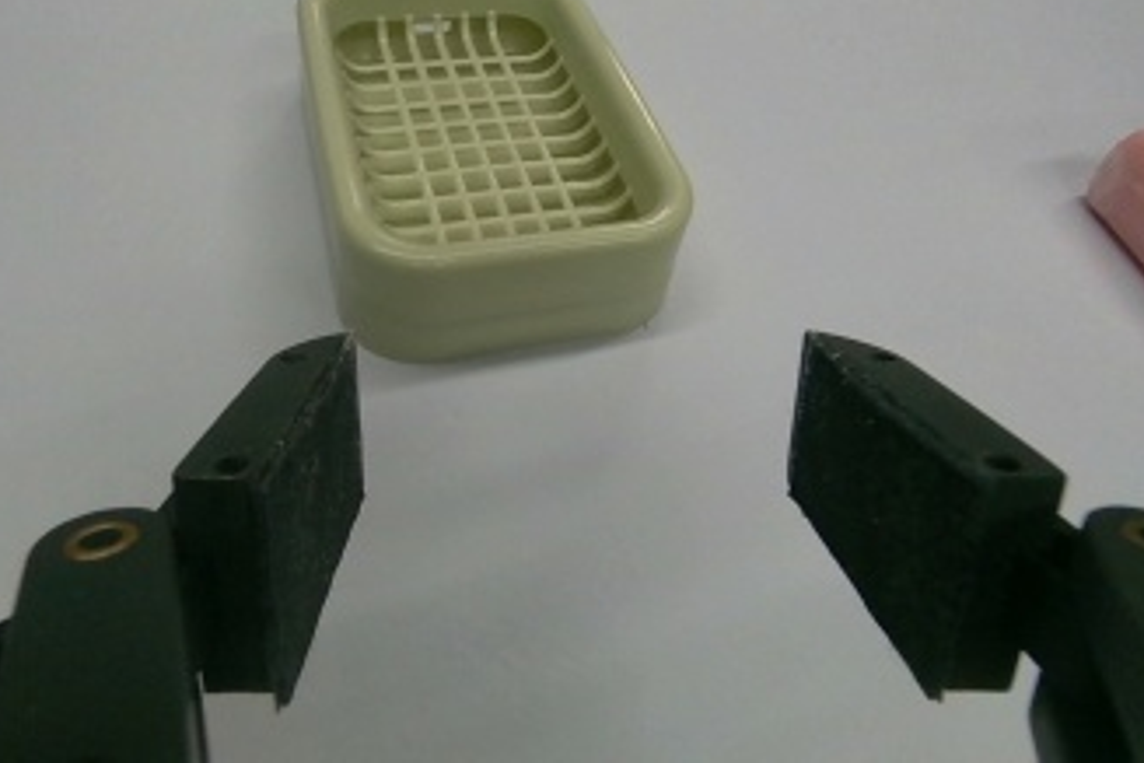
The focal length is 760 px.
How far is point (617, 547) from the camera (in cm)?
16.1
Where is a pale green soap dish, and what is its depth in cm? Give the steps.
Pixel: (509, 190)
Edge pixels: (321, 176), (653, 125)
Size in the image = sqrt((653 - 321)**2 + (176 - 125)**2) = 336 px
True size ~ 8.5 cm
Depth = focal length * true size / size in the image = 760 * 8.5 / 336 = 19.2 cm
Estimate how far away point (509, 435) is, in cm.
17.5
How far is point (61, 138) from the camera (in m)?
0.217
